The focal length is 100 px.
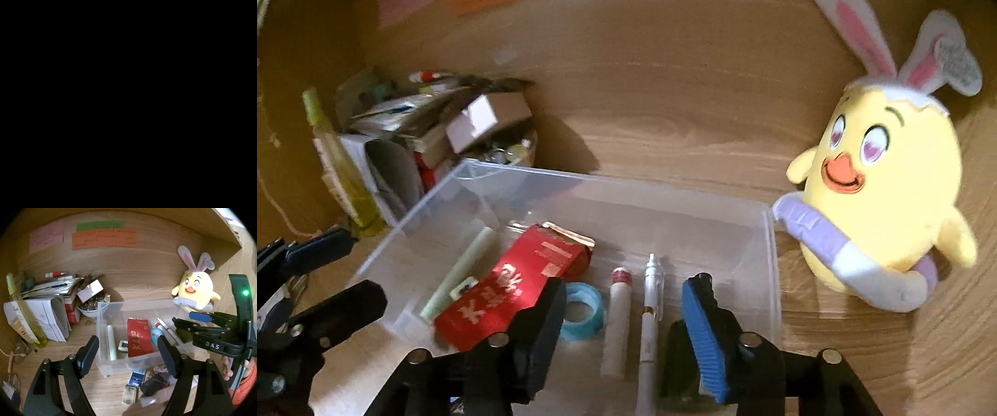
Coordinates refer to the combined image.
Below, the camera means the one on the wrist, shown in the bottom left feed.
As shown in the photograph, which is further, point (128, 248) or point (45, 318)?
point (128, 248)

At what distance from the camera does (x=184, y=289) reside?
329 mm

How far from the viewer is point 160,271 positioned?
0.35 m

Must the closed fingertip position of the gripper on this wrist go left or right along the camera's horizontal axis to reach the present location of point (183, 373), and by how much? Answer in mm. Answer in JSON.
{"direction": "right", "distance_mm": 38}

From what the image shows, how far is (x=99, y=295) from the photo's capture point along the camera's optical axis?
297 mm

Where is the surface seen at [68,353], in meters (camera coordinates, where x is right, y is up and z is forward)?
(-0.151, -0.105, 0.198)

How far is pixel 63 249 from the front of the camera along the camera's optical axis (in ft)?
0.69

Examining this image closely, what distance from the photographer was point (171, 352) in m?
0.08

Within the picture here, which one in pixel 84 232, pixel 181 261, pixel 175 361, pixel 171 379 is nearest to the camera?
pixel 175 361

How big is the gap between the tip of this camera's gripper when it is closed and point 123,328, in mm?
151

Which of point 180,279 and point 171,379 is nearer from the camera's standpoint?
point 171,379

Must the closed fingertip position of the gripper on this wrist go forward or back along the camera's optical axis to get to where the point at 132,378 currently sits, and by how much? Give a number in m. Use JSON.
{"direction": "forward", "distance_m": 0.034}

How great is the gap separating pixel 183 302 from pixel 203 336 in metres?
0.24

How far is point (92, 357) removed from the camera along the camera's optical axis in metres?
0.09

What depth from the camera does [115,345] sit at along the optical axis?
23.0 cm

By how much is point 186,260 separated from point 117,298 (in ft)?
1.04

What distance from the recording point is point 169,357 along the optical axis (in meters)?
0.07

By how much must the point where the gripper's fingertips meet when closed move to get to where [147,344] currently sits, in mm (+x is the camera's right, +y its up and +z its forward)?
(42, -38, 79)

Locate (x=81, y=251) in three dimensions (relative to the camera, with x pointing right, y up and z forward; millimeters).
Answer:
(-145, 185, 238)

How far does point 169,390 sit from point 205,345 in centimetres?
11.7

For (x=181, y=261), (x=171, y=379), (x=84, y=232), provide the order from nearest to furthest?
1. (x=171, y=379)
2. (x=84, y=232)
3. (x=181, y=261)

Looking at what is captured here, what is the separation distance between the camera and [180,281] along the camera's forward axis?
0.39m

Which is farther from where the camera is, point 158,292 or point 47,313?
point 158,292

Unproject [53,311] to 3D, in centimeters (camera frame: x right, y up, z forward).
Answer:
(-15.9, 0.1, 16.6)

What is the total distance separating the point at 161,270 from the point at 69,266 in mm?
333

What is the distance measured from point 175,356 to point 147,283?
1.088 ft

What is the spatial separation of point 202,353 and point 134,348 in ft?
0.68
